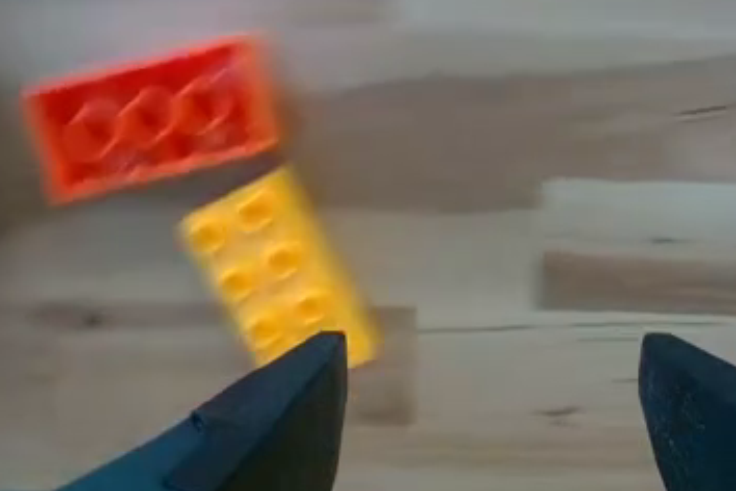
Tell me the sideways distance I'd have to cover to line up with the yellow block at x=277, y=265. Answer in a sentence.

For the fingers to line up with the yellow block at x=277, y=265, the hand should shift 6.0 centimeters left.

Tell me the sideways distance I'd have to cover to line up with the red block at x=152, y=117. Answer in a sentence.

For the fingers to line up with the red block at x=152, y=117, the hand should shift 9.3 centimeters left.

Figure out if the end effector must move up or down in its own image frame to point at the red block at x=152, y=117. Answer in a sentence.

Seen from the hand camera, aiming at the red block at x=152, y=117 calls for a shift up.

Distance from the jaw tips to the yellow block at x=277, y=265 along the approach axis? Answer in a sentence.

Ignoring sideways offset, the yellow block at x=277, y=265 is ahead of the fingertips along the gripper's axis by 9.0 centimeters.

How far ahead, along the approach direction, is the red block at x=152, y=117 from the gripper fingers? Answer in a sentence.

Along the gripper's pointing direction, the red block at x=152, y=117 lies ahead of the fingertips by 9.5 centimeters.

